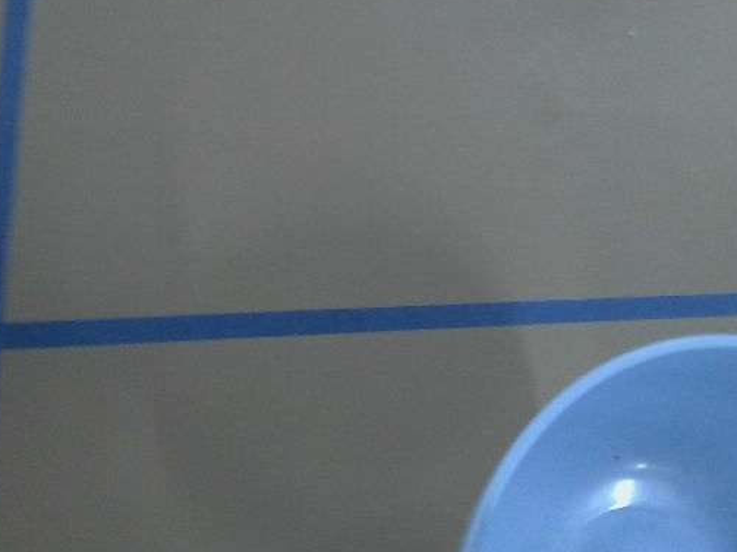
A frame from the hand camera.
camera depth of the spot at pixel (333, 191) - 278 mm.
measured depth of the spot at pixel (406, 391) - 268 mm.
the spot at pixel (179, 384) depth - 259 mm.
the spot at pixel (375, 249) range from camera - 276 mm.
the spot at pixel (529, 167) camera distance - 291 mm.
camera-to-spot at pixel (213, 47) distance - 281 mm.
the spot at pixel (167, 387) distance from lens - 258 mm.
